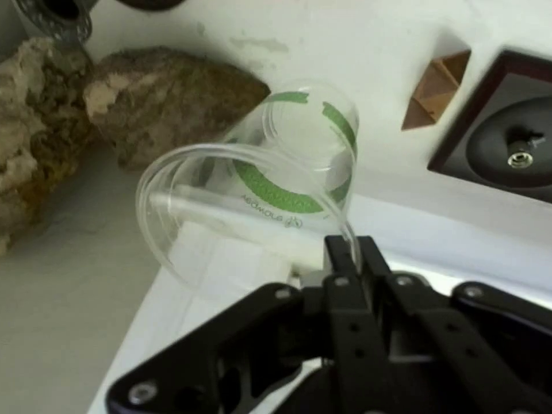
[request] I want the one farther from the camera, the white ledge at (379, 35) or the cup at (276, 190). Reply in plain English.
[reply] Probably the white ledge.
[request] Depth of pixel (447, 262) from the viewer? (Unit: millimetres) Reply in plain English.
[reply] I'd say 364 mm.
[request] is pixel (524, 271) closer than 590 mm to the camera
Return a boolean.
[reply] true
[request] How far away does the brown rock at (166, 103) sit from the point where this was shot? (Unit: millimetres) Reply in plain English.
[reply] Estimated at 303 mm.
[request] What is the depth value of pixel (140, 69)? (Unit: millimetres) Reply in plain English.
[reply] 295 mm from the camera.
